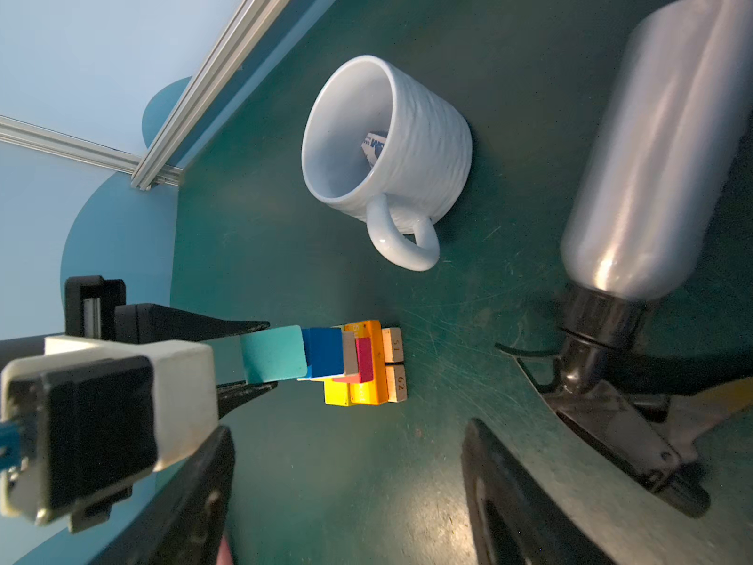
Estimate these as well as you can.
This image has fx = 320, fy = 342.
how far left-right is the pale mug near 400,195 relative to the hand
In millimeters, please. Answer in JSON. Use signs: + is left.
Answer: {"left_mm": -41}
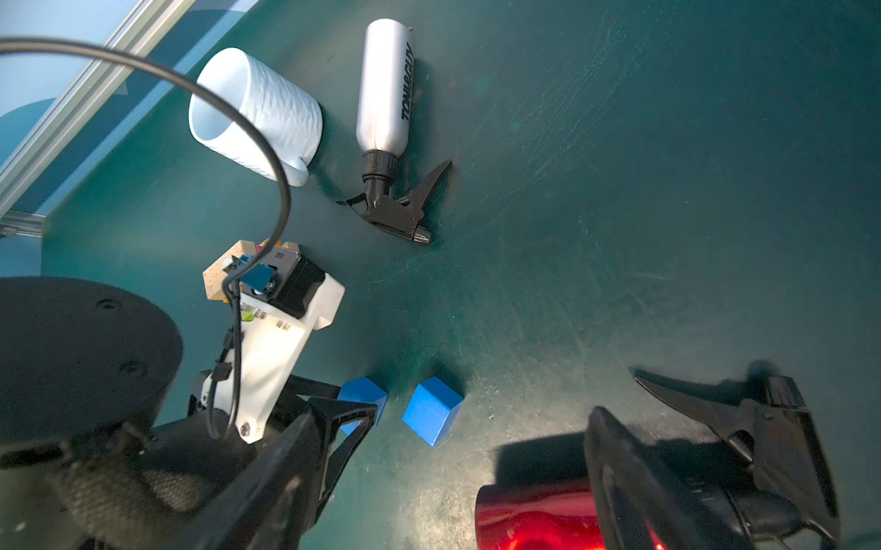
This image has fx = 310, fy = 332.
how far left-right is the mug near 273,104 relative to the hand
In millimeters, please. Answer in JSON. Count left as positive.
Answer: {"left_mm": 158}
